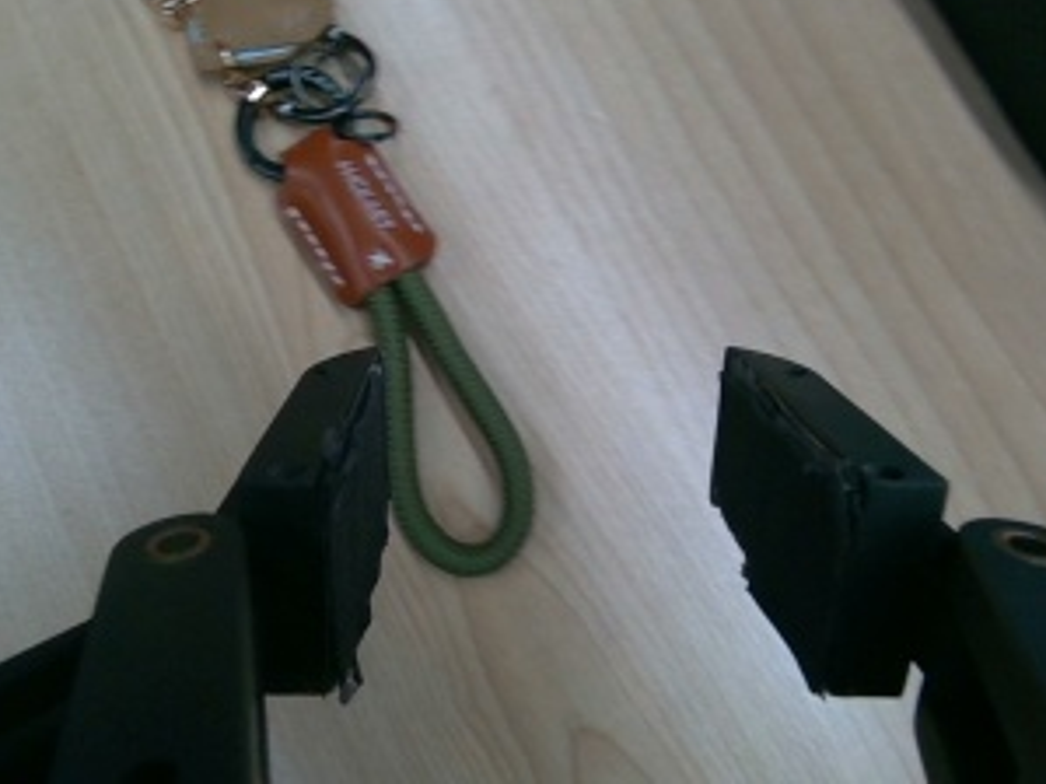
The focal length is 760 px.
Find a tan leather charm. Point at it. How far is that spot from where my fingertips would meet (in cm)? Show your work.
Where the fingertips would meet: pixel (548, 407), depth ~ 11.2 cm
Tan leather charm: pixel (351, 218), depth ~ 16.5 cm
Ahead = object depth - fingertip depth = 16.5 - 11.2 = 5.3 cm
Right of the fingertips ~ -3.9 cm
Down from the fingertips ~ -3.8 cm
Straight-line distance = sqrt(ahead**2 + right**2 + down**2) = sqrt(5.3**2 + (-3.9)**2 + (-3.8)**2) = 7.6 cm
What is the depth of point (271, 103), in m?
0.177
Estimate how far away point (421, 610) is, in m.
0.166
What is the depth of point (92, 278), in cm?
17.4
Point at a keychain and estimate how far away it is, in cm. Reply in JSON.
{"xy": [295, 68], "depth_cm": 17.6}
